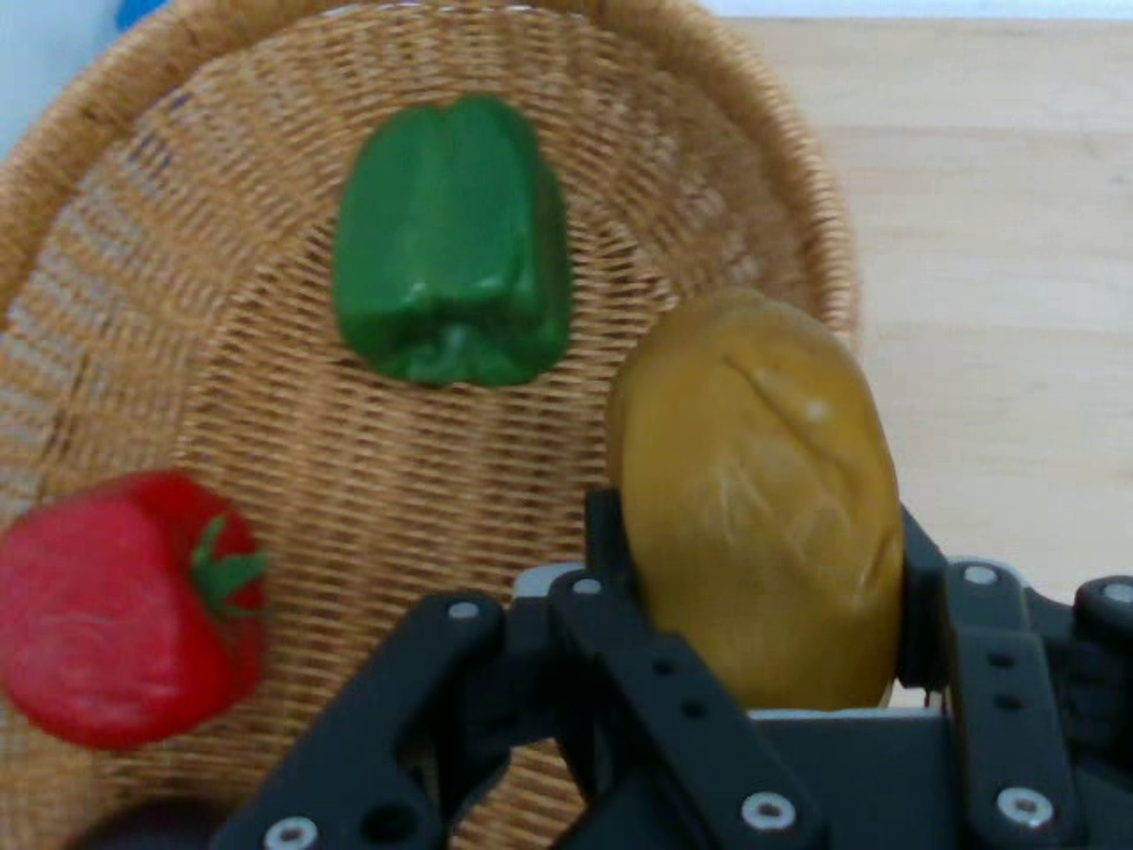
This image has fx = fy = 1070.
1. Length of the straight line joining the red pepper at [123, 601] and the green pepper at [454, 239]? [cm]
approx 13.2 cm
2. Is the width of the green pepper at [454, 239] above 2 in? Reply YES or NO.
YES
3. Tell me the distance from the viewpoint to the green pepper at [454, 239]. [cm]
Somewhere near 30.5 cm.
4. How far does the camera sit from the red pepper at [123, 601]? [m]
It's about 0.282 m away.
